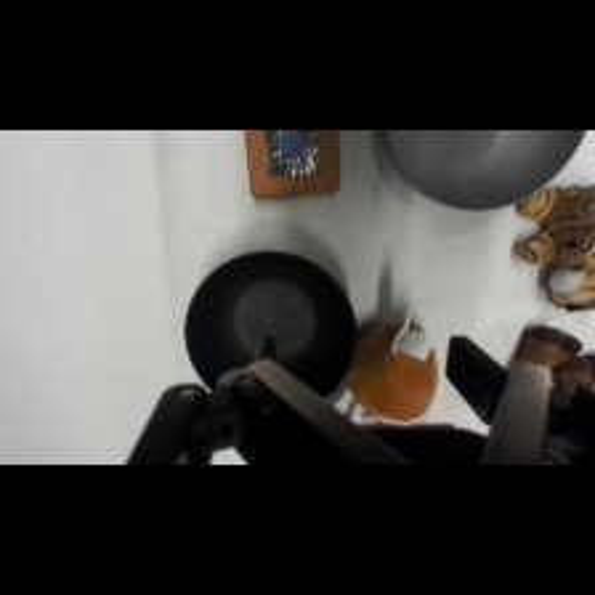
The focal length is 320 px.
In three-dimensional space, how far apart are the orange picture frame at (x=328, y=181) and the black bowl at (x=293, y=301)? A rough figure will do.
14 cm.
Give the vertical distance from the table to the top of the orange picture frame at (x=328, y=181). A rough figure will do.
4 cm.
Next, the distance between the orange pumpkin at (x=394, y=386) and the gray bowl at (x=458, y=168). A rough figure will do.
24 cm.
